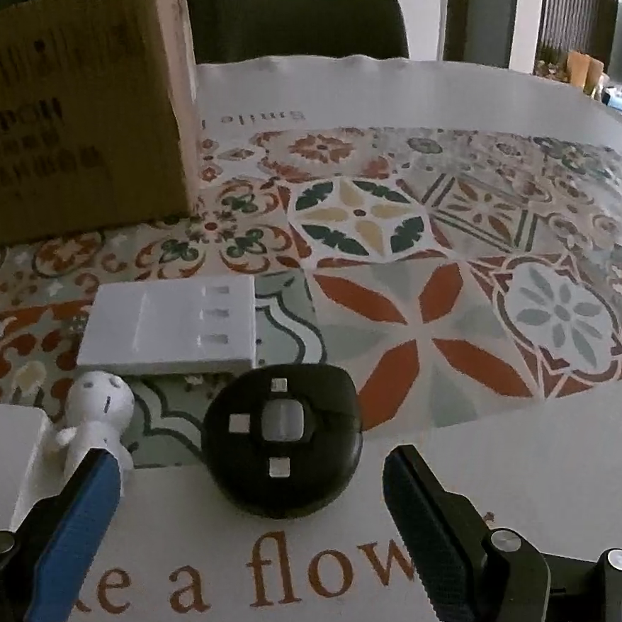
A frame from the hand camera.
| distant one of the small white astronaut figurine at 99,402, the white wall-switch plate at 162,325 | The white wall-switch plate |
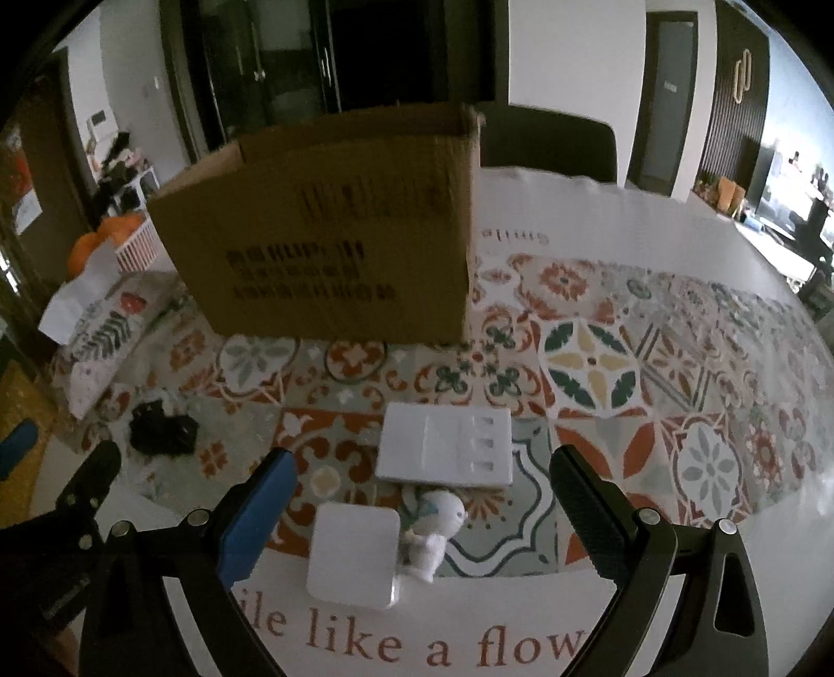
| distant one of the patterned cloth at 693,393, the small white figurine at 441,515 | The patterned cloth |
